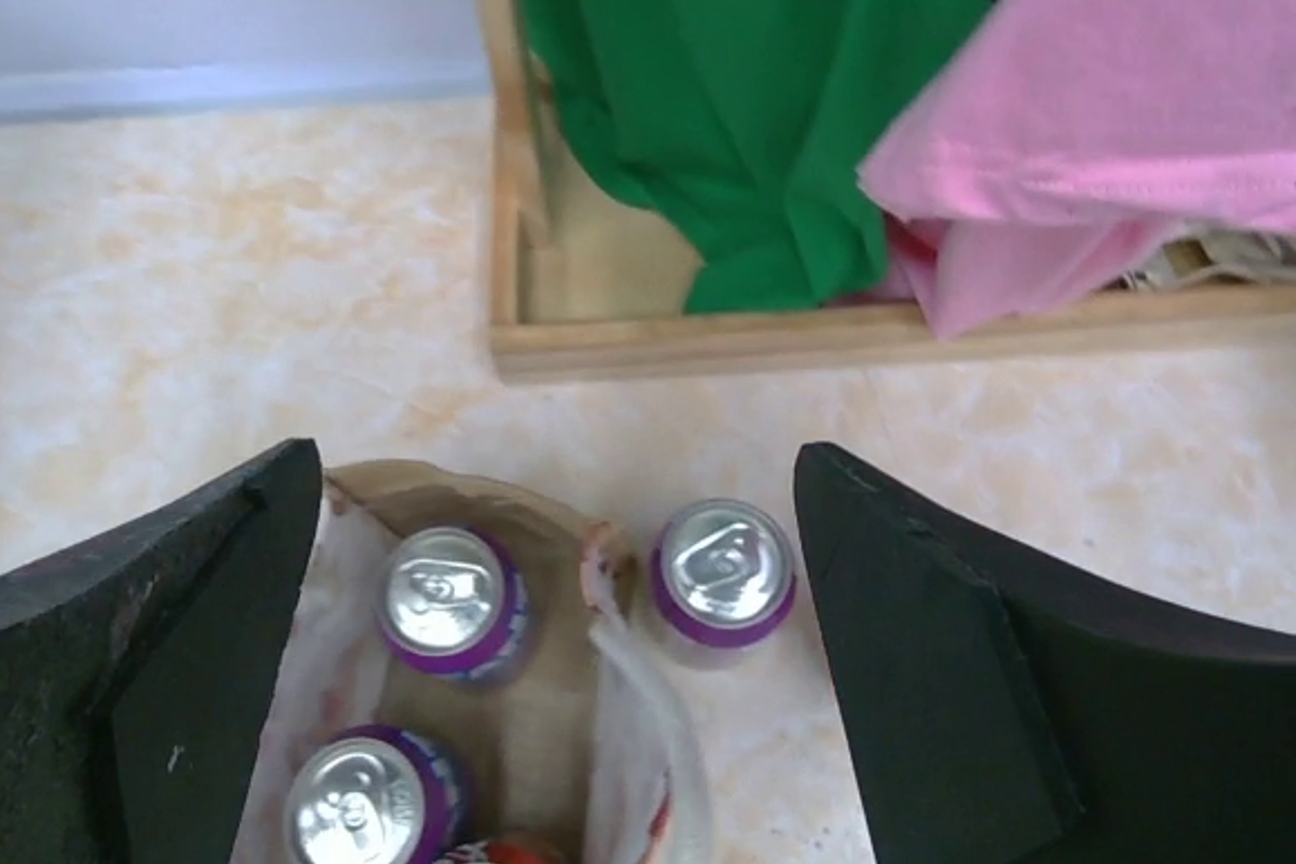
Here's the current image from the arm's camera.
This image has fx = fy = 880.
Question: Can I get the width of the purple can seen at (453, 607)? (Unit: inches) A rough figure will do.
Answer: ~3 inches

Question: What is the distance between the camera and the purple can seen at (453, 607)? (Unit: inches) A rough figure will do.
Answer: ~15 inches

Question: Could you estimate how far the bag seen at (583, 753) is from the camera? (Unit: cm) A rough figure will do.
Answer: ~45 centimeters

